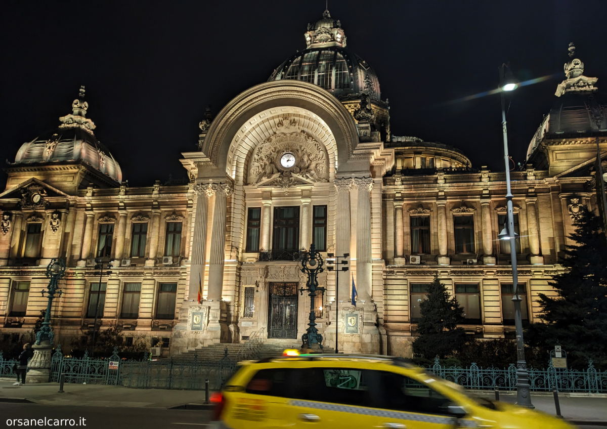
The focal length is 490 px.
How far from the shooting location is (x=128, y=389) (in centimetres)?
2003

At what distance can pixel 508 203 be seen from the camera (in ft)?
55.1

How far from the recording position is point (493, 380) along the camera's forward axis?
18719mm

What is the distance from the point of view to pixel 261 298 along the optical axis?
108ft

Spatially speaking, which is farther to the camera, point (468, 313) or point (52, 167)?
point (52, 167)

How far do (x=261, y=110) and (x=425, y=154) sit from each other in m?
19.5

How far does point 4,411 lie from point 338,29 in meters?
50.4

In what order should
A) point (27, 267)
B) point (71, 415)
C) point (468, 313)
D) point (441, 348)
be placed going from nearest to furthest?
point (71, 415), point (441, 348), point (468, 313), point (27, 267)

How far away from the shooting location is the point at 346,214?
1224 inches

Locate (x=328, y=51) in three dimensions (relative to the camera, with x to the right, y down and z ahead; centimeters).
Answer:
(252, -1668, 5019)

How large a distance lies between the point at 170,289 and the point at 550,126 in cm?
3099

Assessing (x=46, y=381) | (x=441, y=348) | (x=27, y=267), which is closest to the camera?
(x=46, y=381)

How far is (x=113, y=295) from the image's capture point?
38062 mm

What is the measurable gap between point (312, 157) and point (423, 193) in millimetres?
8312

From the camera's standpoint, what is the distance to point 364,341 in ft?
91.5

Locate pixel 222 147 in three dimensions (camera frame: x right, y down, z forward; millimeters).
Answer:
(-5689, -4661, 34281)

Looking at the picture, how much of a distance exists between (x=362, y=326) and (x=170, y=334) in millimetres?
15246

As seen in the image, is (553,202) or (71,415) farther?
(553,202)

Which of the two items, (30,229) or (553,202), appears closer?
(553,202)

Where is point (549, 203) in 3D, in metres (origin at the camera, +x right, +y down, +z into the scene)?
(16.33, -0.72, 32.47)

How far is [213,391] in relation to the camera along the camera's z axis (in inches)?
788

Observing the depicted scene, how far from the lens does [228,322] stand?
32219mm

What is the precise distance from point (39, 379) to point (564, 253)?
1178 inches
